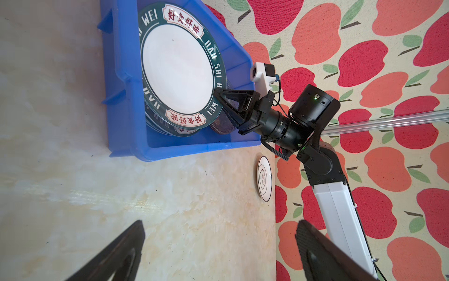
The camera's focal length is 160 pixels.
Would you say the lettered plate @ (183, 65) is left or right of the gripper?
Left

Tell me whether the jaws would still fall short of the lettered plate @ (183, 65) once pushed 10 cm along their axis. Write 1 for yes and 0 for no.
1

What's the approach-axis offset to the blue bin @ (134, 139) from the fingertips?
73 mm

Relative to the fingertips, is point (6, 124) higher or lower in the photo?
Higher

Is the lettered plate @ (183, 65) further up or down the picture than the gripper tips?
Up

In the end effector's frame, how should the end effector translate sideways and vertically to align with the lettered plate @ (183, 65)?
Left by 62 mm, up by 70 mm

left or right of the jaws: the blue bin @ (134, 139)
Left

